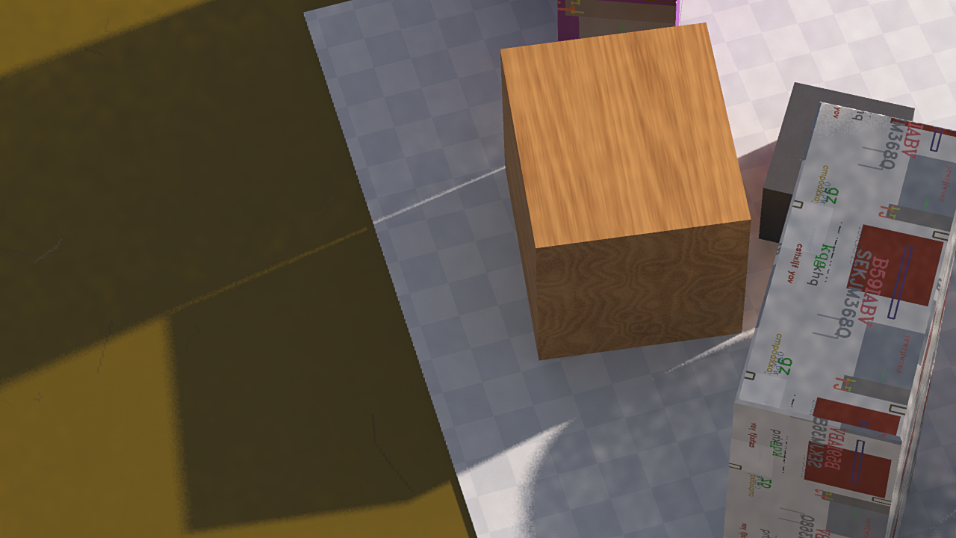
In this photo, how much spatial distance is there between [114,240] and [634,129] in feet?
0.580

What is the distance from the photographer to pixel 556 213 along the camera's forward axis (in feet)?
2.848

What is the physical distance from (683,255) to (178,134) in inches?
7.36

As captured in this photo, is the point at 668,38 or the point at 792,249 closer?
the point at 792,249

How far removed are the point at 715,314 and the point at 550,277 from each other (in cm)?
6.1

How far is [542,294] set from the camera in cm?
88.3

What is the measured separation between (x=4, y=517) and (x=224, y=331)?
9.0 centimetres

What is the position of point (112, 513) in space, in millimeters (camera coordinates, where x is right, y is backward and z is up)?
(-110, -892, -73)

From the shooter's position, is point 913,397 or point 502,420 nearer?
point 913,397

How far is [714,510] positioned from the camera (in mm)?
885

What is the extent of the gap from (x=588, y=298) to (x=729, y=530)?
143 millimetres

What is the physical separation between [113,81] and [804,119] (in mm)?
229

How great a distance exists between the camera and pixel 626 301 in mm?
893

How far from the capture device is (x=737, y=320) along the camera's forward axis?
2.988ft

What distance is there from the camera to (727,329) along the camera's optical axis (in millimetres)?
915

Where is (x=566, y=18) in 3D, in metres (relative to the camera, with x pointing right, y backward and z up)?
(0.028, -0.940, 0.079)

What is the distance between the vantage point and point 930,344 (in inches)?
29.93

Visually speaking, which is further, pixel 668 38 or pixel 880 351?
pixel 668 38

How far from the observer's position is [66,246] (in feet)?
3.099

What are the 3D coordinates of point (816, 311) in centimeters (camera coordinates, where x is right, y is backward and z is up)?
(8.2, -72.0, -1.0)

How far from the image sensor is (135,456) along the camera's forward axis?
2.960ft
